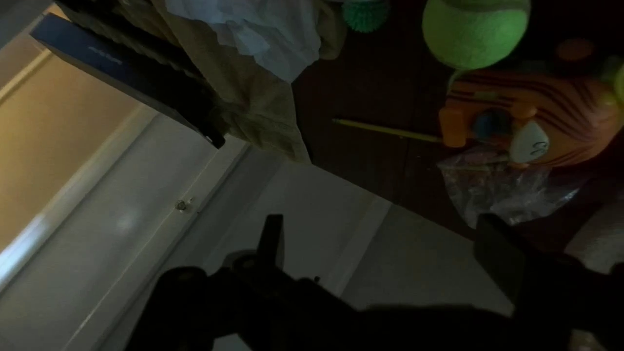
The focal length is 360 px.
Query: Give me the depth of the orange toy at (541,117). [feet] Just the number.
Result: 0.8
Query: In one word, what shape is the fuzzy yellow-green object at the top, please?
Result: Round
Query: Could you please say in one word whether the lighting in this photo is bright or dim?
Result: Dim
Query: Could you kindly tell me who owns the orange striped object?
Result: Sorry, I can't tell.
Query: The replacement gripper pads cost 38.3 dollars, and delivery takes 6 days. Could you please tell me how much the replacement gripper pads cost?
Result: The replacement gripper pads cost 38.3 dollars.
